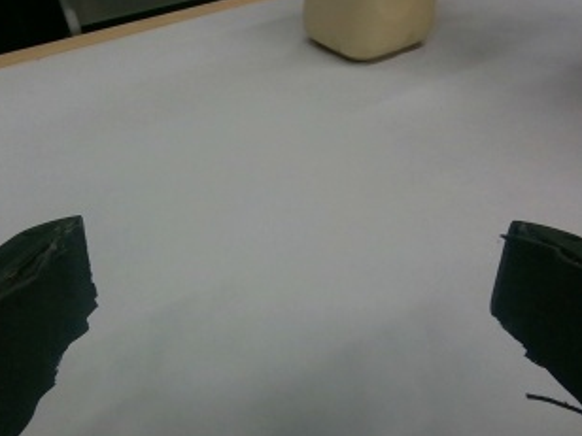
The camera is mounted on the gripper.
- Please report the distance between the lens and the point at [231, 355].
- That's 14.6 cm.
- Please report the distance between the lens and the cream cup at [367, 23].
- That's 29.2 cm.
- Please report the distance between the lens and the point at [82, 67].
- That's 32.4 cm.
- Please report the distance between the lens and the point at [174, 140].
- That's 24.5 cm.
